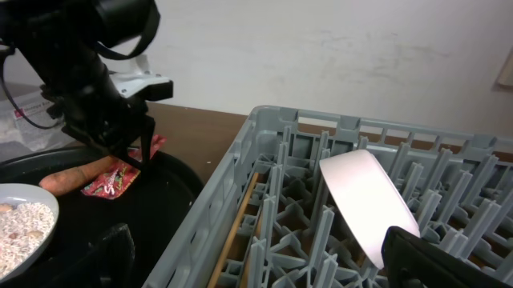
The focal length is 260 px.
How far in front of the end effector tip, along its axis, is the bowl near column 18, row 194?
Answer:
roughly 0.202 meters
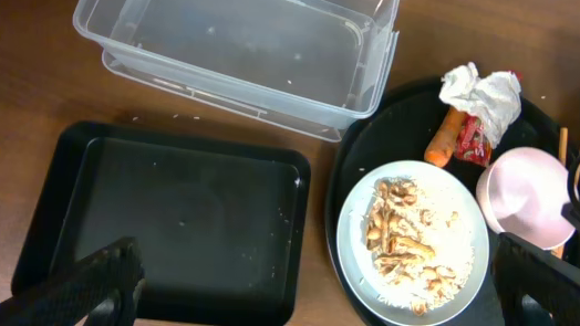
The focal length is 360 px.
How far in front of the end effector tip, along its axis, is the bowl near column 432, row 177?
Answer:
roughly 0.306 meters
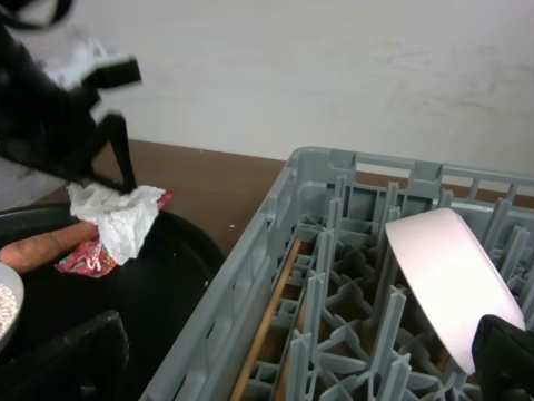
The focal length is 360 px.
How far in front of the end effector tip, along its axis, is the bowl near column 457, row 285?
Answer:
roughly 0.110 meters
